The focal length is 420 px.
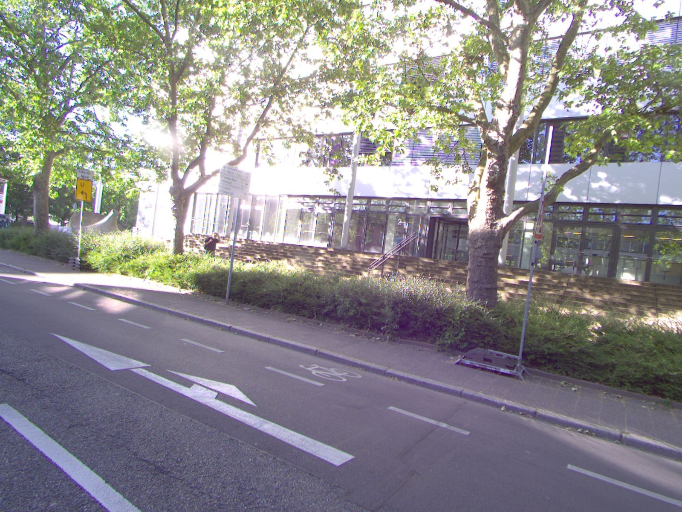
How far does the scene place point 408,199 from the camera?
76.5 ft

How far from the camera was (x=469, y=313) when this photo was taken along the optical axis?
8.20 metres

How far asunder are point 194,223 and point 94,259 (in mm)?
18712

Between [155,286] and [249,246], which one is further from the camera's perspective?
[249,246]

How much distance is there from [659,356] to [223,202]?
109 ft

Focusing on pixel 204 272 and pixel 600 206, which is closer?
pixel 204 272

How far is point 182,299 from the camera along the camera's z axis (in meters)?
11.4

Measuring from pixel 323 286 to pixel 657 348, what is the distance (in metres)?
6.72

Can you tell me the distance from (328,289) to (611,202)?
14485mm

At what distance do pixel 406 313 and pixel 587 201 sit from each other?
13868mm

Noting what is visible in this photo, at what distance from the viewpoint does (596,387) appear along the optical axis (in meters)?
6.74

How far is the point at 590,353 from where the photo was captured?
7.21 meters

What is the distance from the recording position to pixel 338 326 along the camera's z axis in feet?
31.5

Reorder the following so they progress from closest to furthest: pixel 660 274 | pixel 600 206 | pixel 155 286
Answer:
pixel 155 286, pixel 600 206, pixel 660 274

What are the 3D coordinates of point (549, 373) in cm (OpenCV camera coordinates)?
(362, 196, 716)

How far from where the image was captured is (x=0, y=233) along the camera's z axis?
20586mm

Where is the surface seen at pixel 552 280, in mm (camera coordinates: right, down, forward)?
(7411, 837, 14525)

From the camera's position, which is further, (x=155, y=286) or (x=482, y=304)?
(x=155, y=286)

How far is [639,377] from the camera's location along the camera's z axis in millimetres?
6497

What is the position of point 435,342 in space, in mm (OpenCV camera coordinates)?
(1901, 1678, 8361)

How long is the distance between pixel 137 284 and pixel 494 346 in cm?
1068

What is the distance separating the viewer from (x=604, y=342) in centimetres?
778

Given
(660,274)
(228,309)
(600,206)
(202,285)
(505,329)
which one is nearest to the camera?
(505,329)
